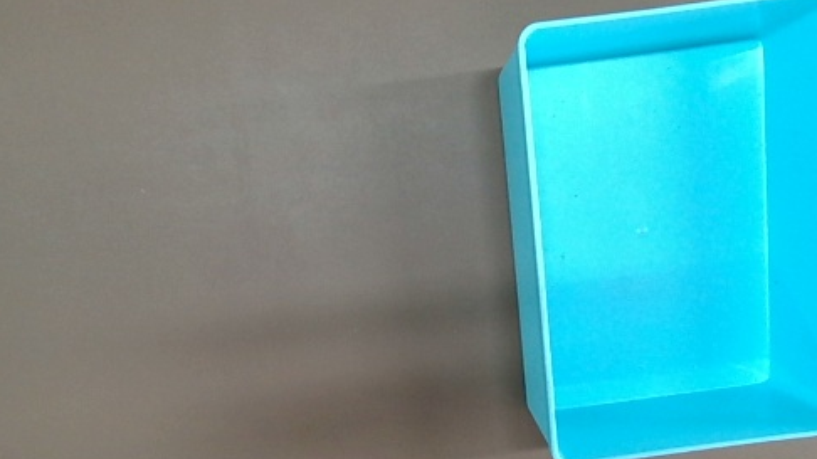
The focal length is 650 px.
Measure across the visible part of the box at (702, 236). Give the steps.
Real span ≈ 32.6 cm
Edges: (682, 6), (721, 446)
Span in the image = √((721 − 682)² + (446 − 6)²) = 442 px
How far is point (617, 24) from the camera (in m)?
0.46
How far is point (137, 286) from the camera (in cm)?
55.9
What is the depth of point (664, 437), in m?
0.51
